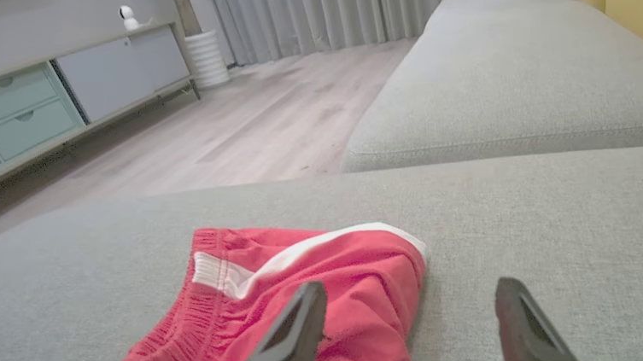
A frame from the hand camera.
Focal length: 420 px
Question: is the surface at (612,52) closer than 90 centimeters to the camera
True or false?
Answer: true

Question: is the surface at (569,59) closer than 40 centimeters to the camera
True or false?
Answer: false

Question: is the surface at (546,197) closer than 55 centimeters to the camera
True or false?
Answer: true

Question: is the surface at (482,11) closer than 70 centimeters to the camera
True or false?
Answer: false

